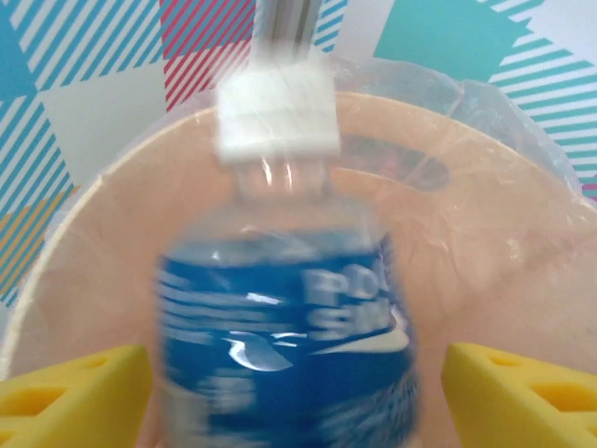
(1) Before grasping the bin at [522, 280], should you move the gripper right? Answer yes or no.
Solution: Yes.
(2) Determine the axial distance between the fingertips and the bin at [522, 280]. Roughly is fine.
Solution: It's 120 mm.
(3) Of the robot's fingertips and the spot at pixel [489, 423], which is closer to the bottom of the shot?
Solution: The spot at pixel [489, 423] is closer to the bottom edge than the robot's fingertips.
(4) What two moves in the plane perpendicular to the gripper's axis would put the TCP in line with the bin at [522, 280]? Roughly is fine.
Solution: Go 143 mm to the right and 58 mm down.
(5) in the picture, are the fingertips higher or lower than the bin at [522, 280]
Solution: In the picture, the fingertips appear lower than the bin at [522, 280].
